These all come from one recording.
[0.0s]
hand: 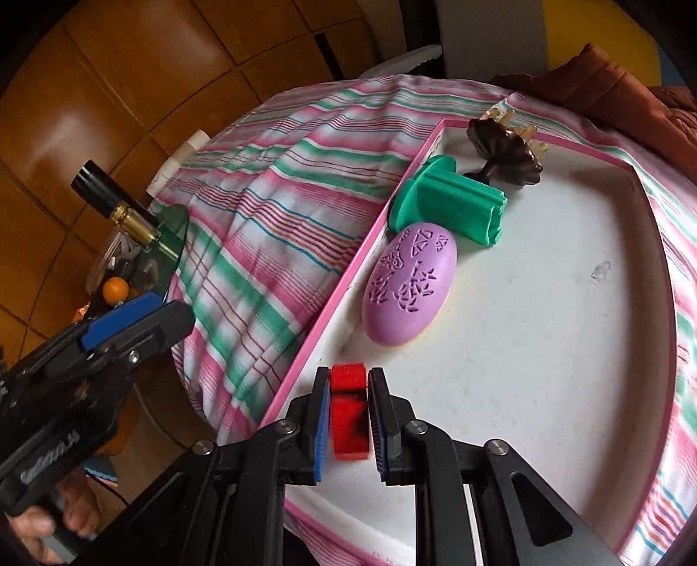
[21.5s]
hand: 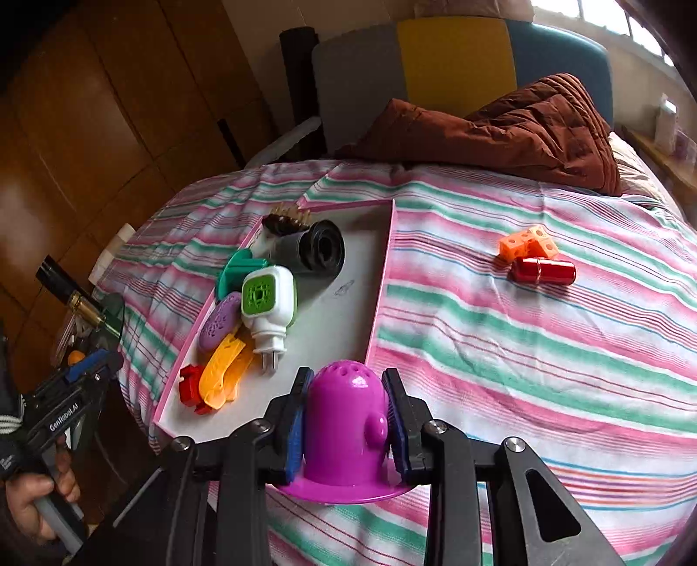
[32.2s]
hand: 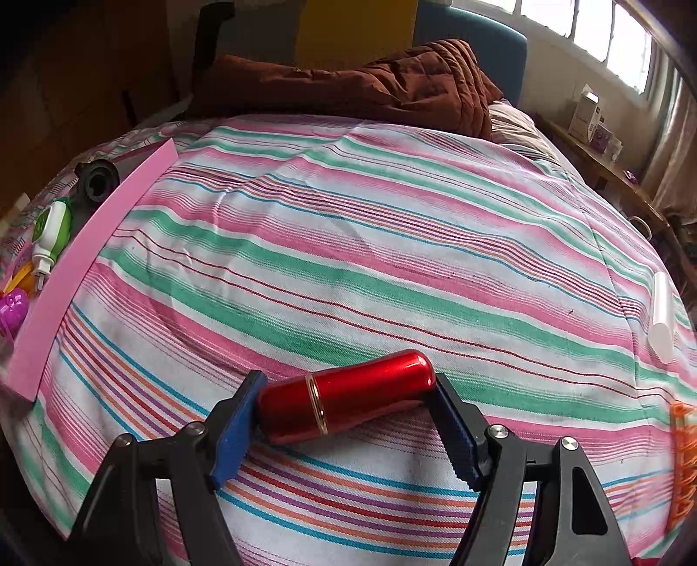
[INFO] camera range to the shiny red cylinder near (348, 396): 9.6 centimetres
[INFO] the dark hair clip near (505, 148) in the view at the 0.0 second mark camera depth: 12.9 centimetres
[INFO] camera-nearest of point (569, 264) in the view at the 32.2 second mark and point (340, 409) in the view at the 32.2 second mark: point (340, 409) in the view at the 32.2 second mark
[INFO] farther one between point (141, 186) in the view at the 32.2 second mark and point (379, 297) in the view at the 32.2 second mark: point (141, 186) in the view at the 32.2 second mark
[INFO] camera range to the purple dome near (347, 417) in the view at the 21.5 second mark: 8.3 centimetres
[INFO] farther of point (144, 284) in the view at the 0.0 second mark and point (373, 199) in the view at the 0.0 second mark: point (144, 284) in the view at the 0.0 second mark
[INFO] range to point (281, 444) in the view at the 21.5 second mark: 7.2 centimetres
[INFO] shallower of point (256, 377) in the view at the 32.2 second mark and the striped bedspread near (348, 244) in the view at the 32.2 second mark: point (256, 377) in the view at the 32.2 second mark
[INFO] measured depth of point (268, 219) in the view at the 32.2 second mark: 17.9 centimetres
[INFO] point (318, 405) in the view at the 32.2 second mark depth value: 9.3 centimetres
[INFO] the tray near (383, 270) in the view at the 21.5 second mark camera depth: 22.5 centimetres
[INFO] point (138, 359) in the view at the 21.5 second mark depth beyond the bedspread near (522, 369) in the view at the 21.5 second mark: 11.6 centimetres
